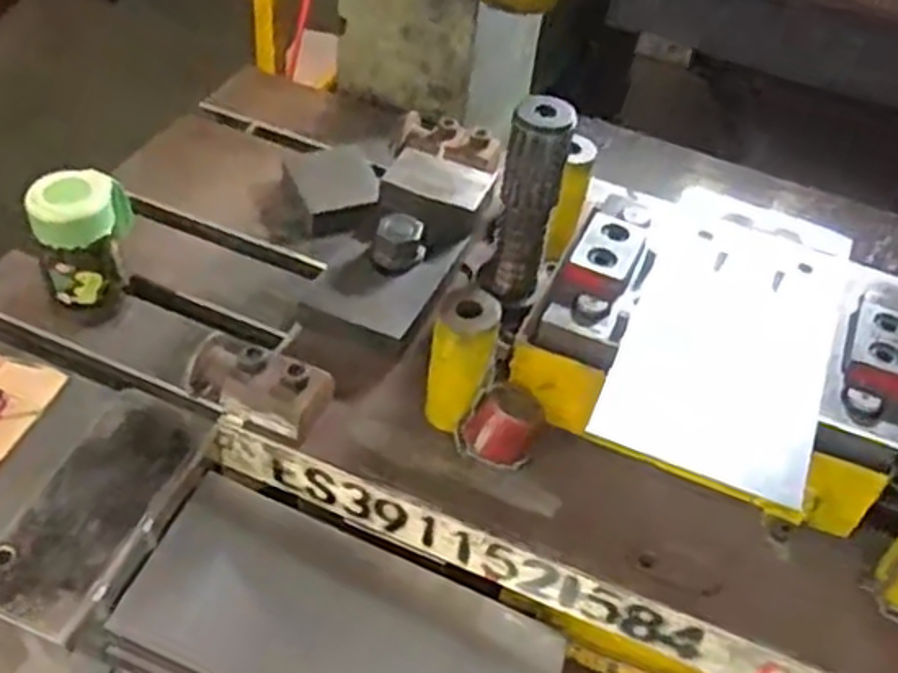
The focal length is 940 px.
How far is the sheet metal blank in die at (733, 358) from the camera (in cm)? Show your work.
Edge pixels: (775, 235), (696, 476)
True span ≈ 16.1 cm
Apparent span = sqrt((775 - 696)^2 + (476 - 235)^2) = 254 px
Depth = focal length * true span / apparent span = 940 * 16.1 / 254 = 59.6 cm
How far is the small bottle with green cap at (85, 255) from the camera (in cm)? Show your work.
Edge pixels: (66, 168), (109, 318)
True span ≈ 13.4 cm
Apparent span = sqrt((109 - 66)^2 + (318 - 168)^2) = 156 px
Depth = focal length * true span / apparent span = 940 * 13.4 / 156 = 80.7 cm
